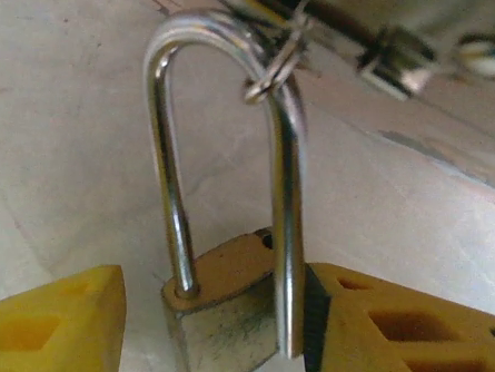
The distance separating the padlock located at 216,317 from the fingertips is 0.5 inches.
